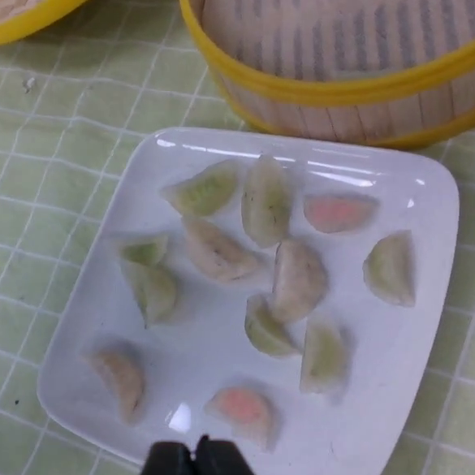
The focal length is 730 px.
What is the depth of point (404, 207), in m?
0.46
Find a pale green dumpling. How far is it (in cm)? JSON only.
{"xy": [200, 193], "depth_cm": 50.8}
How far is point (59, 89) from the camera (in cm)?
62.6
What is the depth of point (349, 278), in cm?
46.5
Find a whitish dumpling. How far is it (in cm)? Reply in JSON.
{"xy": [391, 261], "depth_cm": 44.9}
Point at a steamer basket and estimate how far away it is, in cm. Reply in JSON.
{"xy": [391, 49], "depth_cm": 49.1}
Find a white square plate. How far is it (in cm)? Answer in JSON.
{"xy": [319, 469], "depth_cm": 43.0}
